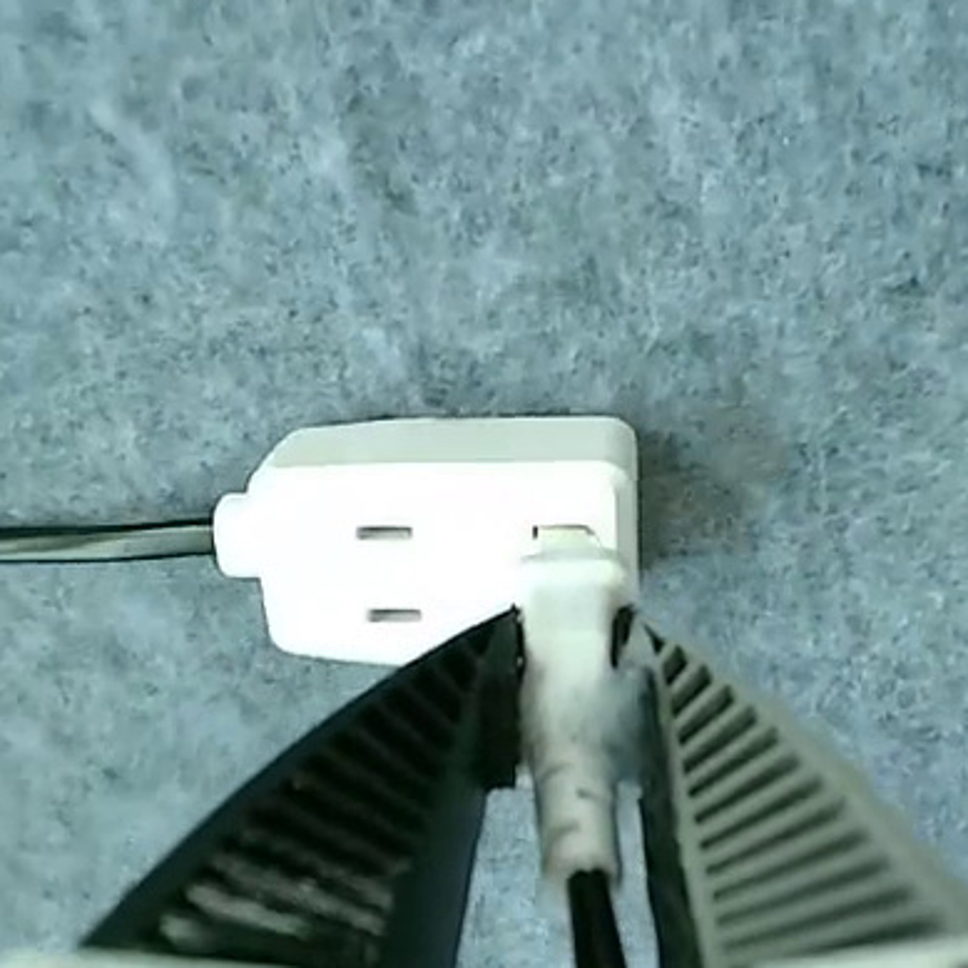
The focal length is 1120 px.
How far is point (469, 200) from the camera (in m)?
0.143
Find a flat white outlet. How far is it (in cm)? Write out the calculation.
Position in the image: (421, 536)
Edges: (215, 546), (638, 537)
Apparent size = sqrt((638 - 215)^2 + (546 - 537)^2) = 423 px
Physical size ≈ 5.6 cm
Depth = focal length * physical size / apparent size = 1120 * 5.6 / 423 = 14.8 cm
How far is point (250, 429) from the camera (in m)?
0.158
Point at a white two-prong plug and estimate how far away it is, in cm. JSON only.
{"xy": [576, 705], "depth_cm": 12.2}
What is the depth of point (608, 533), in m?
0.138
